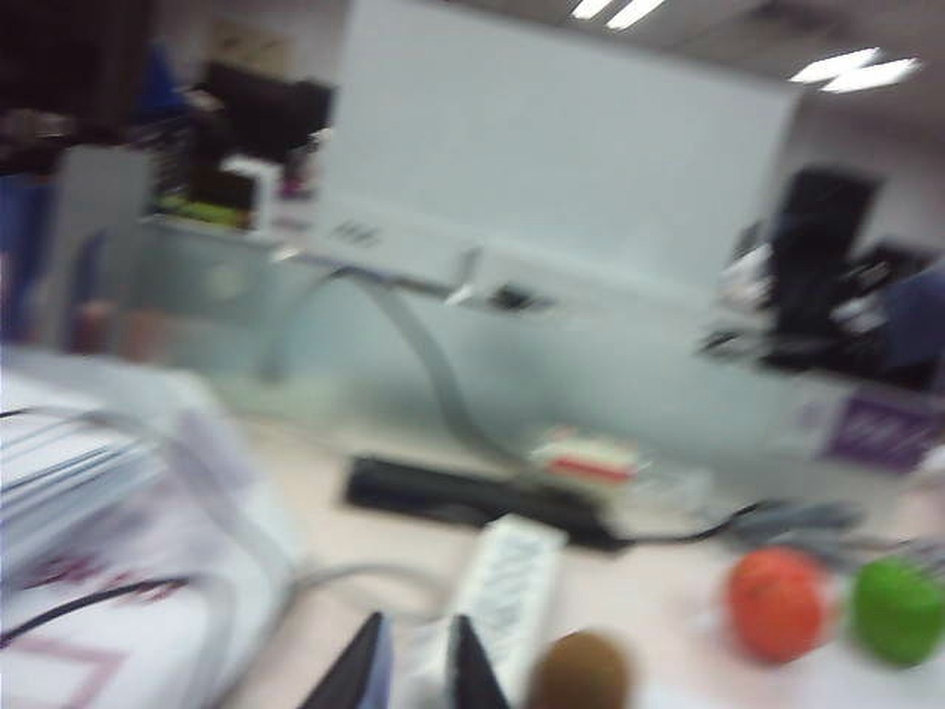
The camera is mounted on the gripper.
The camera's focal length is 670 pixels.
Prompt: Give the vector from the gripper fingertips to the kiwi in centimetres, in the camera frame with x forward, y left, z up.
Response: [28.0, -6.3, -13.7]

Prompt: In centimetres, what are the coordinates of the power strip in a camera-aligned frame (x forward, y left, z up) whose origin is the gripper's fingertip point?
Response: [37.1, -2.7, -11.4]

